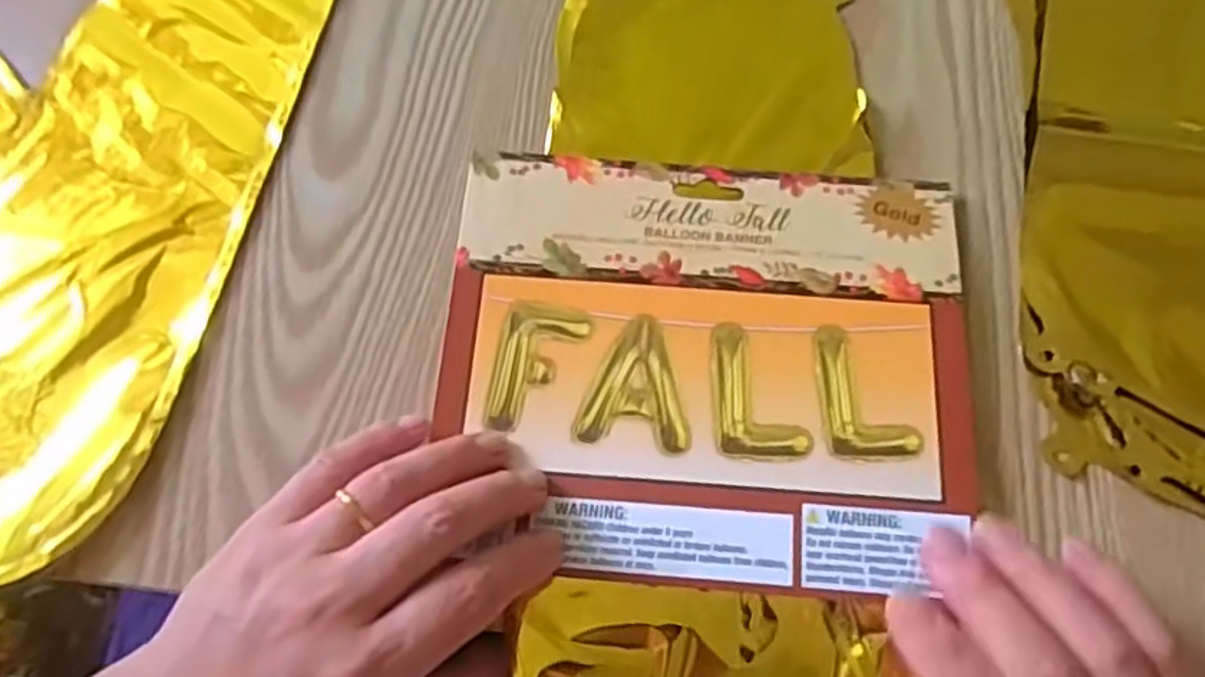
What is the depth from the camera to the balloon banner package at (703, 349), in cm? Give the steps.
Edge pixels: (436, 383), (970, 380)
True size across the view ≈ 19.7 cm
Apparent size = √((970 - 436)² + (383 - 380)²) = 534 px
Focal length ≈ 830 px
Distance = focal length · true size / apparent size = 830 · 19.7 / 534 = 30.6 cm
